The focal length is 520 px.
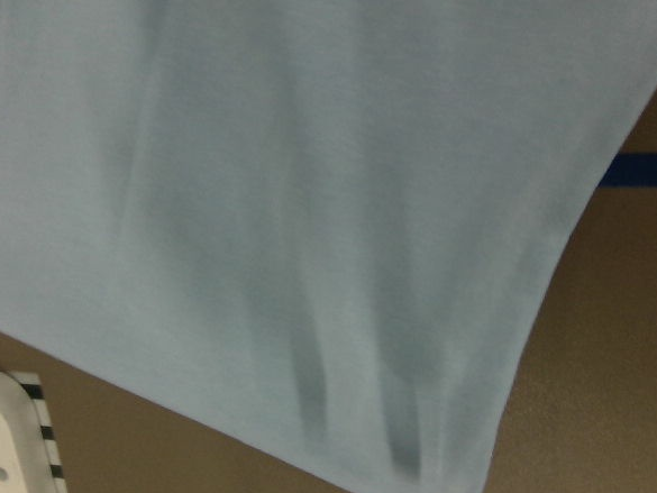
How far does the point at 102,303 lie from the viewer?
199mm

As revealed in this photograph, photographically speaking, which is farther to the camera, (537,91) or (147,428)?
(147,428)

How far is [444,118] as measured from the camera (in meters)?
0.160

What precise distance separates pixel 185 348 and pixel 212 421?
0.107ft

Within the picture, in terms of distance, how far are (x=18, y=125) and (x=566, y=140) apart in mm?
184

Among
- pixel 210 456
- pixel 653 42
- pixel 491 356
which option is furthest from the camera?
pixel 210 456

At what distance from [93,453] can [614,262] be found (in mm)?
217

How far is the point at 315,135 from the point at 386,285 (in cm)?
5.6

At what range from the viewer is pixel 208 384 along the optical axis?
200 mm

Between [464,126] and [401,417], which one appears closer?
[464,126]

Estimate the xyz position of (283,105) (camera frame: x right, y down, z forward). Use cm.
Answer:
(-1.4, -4.5, 16.7)

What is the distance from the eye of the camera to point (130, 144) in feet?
0.590

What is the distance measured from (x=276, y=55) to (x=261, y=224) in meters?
0.055

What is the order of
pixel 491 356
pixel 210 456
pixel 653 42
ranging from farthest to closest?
1. pixel 210 456
2. pixel 491 356
3. pixel 653 42

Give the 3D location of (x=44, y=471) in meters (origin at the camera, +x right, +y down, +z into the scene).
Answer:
(-0.126, 0.100, 0.230)

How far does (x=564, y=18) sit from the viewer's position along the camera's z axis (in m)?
0.147

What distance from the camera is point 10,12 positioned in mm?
173

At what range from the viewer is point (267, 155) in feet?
0.566

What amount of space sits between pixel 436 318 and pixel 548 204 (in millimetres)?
52

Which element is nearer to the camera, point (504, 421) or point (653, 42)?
point (653, 42)

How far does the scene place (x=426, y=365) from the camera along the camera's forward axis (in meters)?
0.181

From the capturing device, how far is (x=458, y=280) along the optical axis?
17.3 centimetres

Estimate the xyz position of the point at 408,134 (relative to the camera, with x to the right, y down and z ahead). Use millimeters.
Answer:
(25, -35, 163)
